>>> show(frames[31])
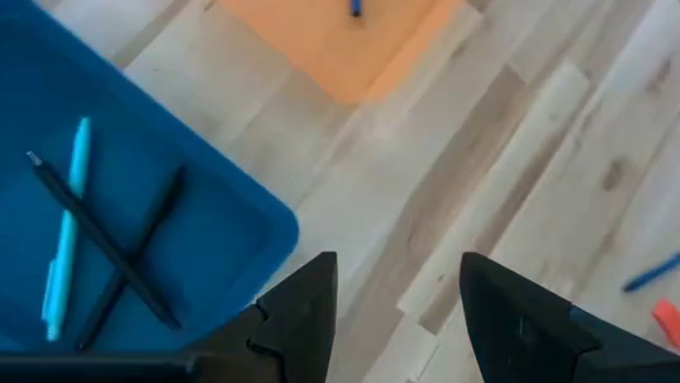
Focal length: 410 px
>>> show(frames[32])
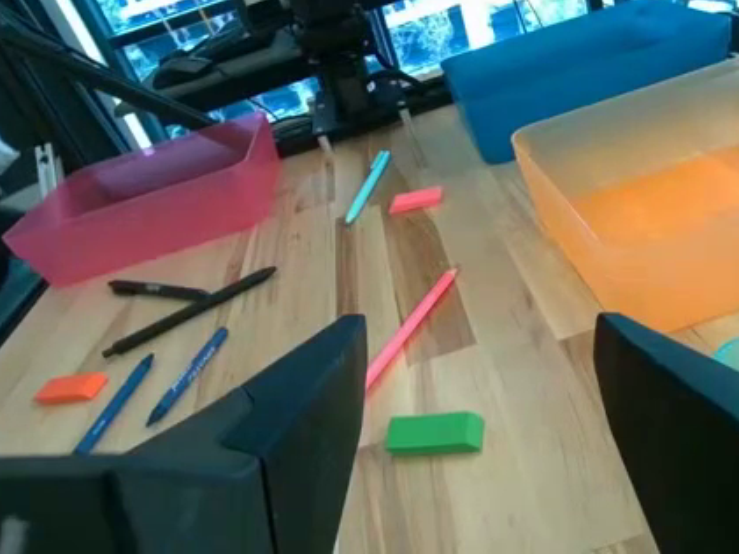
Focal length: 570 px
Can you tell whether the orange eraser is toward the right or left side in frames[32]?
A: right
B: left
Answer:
B
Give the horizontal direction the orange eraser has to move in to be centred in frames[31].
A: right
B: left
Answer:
B
